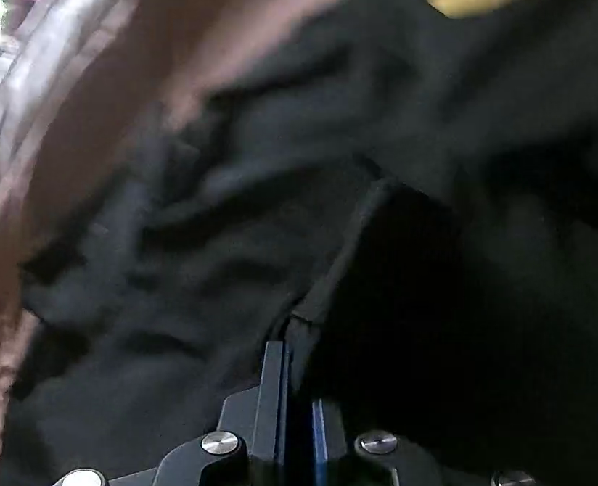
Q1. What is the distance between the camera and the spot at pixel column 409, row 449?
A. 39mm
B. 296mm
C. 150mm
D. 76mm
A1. D

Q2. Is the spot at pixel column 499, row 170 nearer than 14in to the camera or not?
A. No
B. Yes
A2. B

